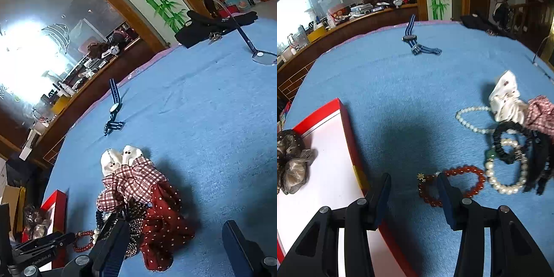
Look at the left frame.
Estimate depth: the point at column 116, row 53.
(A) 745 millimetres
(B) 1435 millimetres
(A)
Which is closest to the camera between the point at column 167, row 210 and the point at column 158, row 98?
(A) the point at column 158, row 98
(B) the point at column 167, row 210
(B)
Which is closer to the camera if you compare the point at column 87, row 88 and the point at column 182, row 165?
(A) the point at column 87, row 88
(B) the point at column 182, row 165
(B)
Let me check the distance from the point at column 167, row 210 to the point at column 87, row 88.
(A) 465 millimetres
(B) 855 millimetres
(B)
